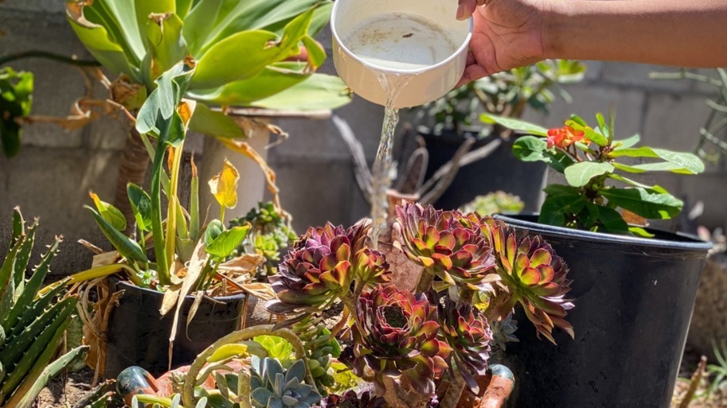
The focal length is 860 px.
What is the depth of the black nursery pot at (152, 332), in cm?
164.5
